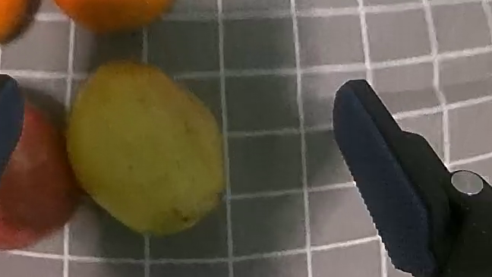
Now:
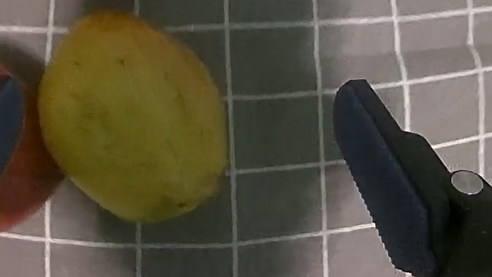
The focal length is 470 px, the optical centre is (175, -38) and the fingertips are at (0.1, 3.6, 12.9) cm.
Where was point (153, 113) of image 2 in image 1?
[165, 141]
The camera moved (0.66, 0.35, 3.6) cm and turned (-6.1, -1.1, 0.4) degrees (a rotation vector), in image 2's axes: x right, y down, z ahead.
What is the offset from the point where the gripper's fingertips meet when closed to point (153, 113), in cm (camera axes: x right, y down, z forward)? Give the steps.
Same point in image 1: (165, 141)
Lens distortion: too large to triangulate
Estimated depth ≈ 13.3 cm
Right of the camera = (x − centre x) × depth / focal length = (153 − 175) × 13.3 / 470 = -0.6 cm
Down from the camera = (y − centre y) × depth / focal length = (113 − (-38)) × 13.3 / 470 = 4.3 cm
From the fingertips = (right, down, depth) − fingertips = (-0.6, 4.3, 13.3) − (0.1, 3.6, 12.9) = (-0.7, 0.7, 0.4) cm
Between the fingers? yes
